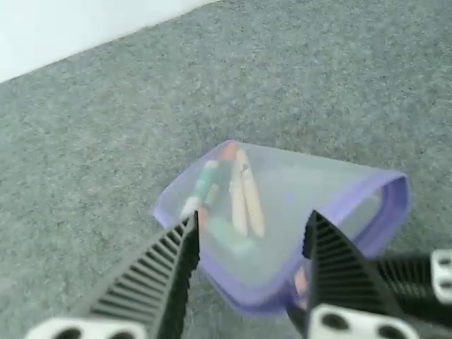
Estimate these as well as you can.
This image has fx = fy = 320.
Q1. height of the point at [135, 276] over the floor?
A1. ~0.228 meters

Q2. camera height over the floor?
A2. ~0.324 meters

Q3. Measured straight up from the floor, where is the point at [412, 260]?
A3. ~0.194 meters

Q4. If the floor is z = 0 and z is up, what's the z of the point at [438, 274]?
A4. ~0.200 meters

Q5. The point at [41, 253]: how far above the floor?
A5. ~0.000 meters

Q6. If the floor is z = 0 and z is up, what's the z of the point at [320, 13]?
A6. ~0.000 meters

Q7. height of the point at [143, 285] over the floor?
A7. ~0.230 meters

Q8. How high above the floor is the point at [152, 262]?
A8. ~0.223 meters

